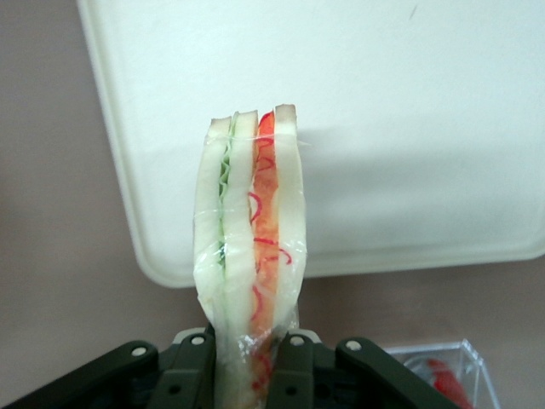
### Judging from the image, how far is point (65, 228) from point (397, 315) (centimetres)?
32.5 centimetres

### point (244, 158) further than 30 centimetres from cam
Nope

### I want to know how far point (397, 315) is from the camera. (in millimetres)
325 millimetres

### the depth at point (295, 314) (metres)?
0.126 metres

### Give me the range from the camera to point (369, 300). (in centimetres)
32.0 centimetres

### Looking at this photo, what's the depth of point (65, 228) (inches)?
11.7 inches

